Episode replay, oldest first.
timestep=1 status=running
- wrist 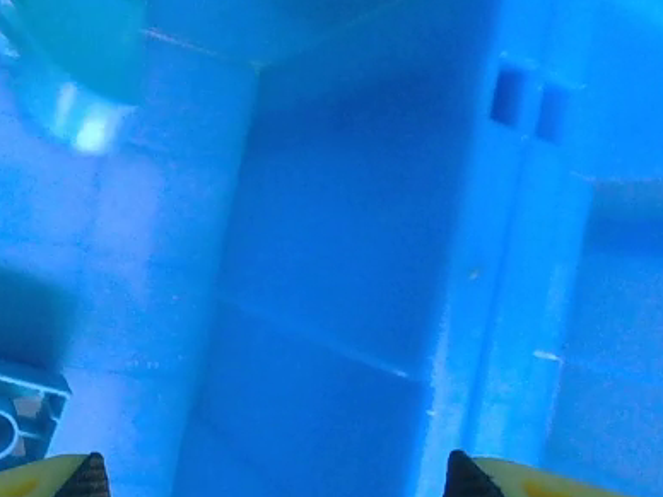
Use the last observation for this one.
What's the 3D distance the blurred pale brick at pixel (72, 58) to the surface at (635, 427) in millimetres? Around 225 mm.
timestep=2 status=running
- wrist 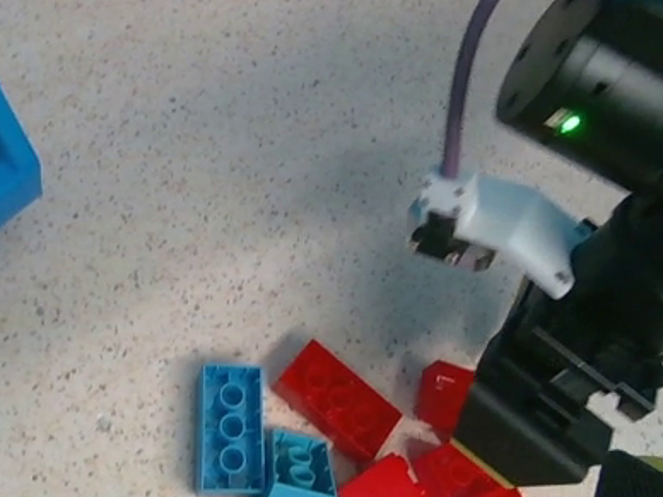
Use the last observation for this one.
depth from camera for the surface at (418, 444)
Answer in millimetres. Around 382 mm.
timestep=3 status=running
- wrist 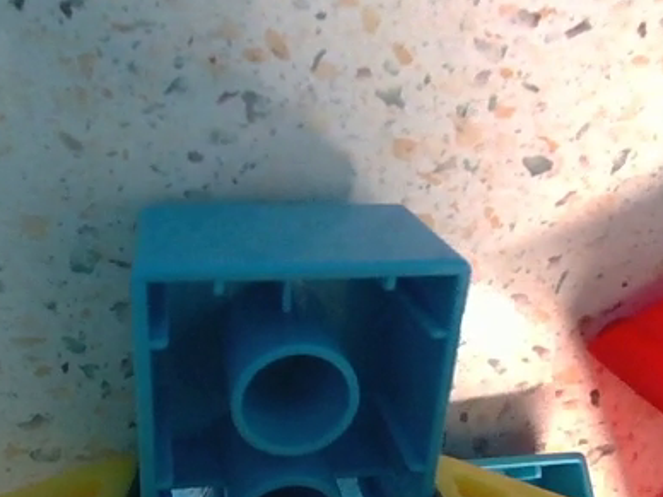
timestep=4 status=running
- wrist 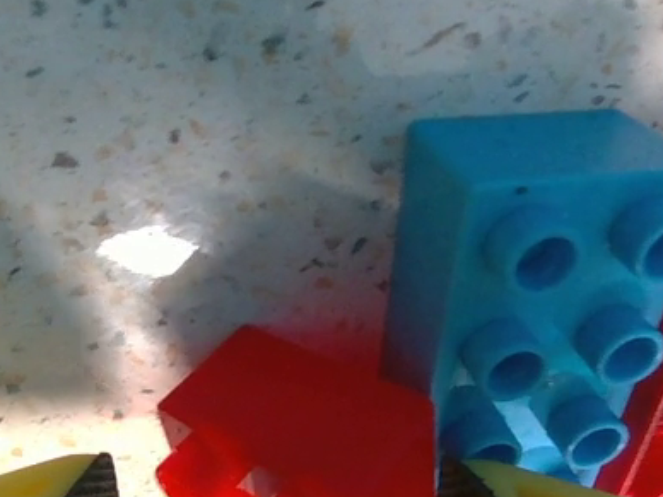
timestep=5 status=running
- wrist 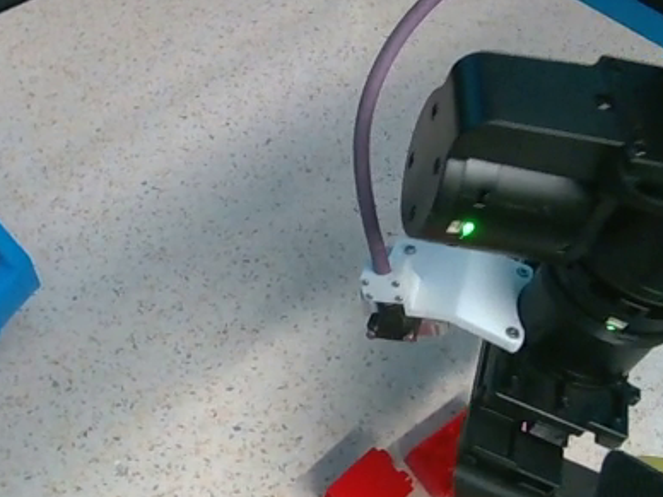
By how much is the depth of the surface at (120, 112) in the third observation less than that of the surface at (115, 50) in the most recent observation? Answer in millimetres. 512 mm.
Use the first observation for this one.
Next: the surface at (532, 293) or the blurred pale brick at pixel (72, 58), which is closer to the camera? The surface at (532, 293).
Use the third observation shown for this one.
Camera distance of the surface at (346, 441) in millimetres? Around 84 mm.
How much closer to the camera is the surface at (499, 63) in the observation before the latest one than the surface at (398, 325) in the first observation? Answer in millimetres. 39 mm.
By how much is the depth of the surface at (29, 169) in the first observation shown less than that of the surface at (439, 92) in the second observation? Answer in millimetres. 347 mm.
